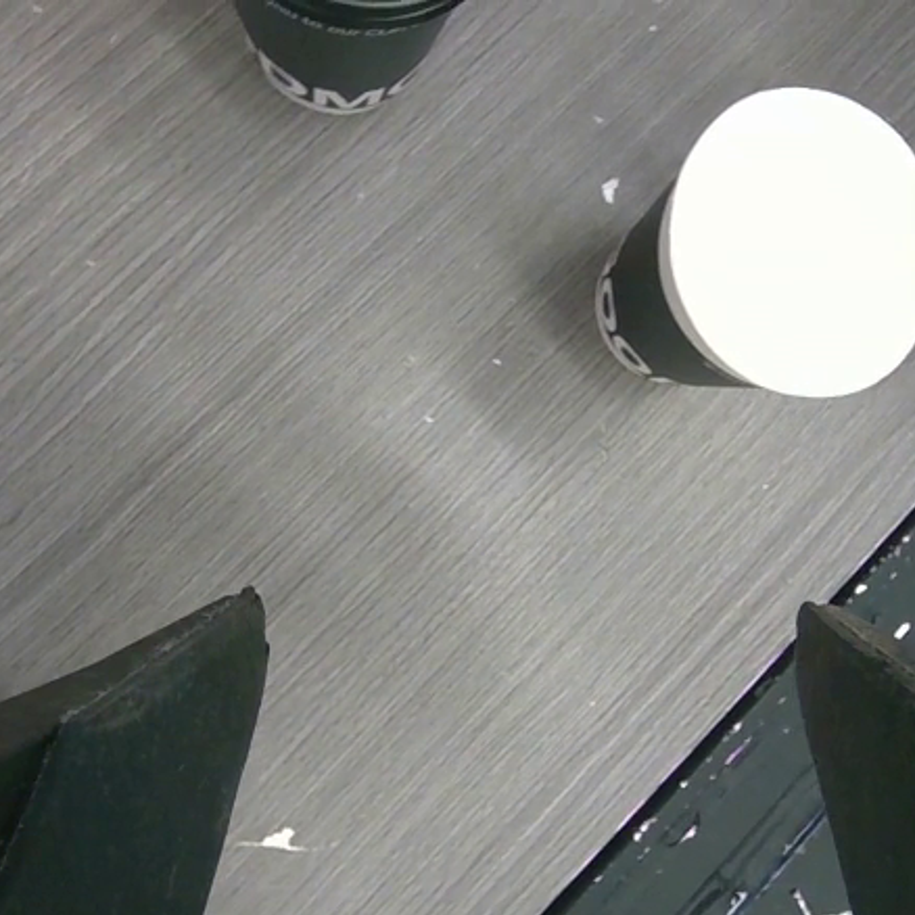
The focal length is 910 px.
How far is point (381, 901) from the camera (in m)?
0.346
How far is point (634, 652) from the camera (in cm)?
36.9
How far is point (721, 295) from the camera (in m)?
0.254
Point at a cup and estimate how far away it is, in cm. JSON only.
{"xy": [767, 283], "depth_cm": 25.7}
